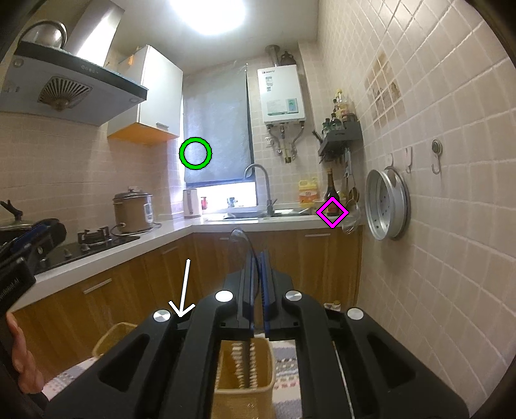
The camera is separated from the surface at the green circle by 1.7 m.
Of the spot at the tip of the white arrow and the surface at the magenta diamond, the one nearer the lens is the spot at the tip of the white arrow.
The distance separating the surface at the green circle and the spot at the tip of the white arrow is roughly 1.9 m.
